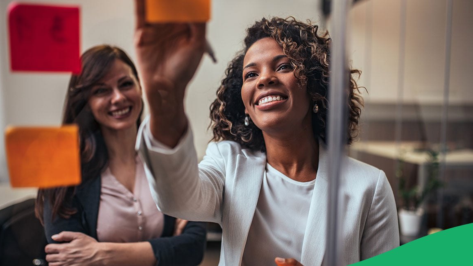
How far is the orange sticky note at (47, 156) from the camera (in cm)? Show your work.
Edge pixels: (6, 156), (80, 156)
Physical span: about 8.4 cm
Span in pixels = 80 - 6 = 74 px
Focal length: about 430 px
Depth = focal length * physical span / span in pixels = 430 * 8.4 / 74 = 48.8 cm
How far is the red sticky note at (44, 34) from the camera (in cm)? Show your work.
Edge pixels: (8, 38), (80, 38)
Physical span: about 8.1 cm
Span in pixels = 80 - 8 = 72 px
Depth = focal length * physical span / span in pixels = 430 * 8.1 / 72 = 48.4 cm
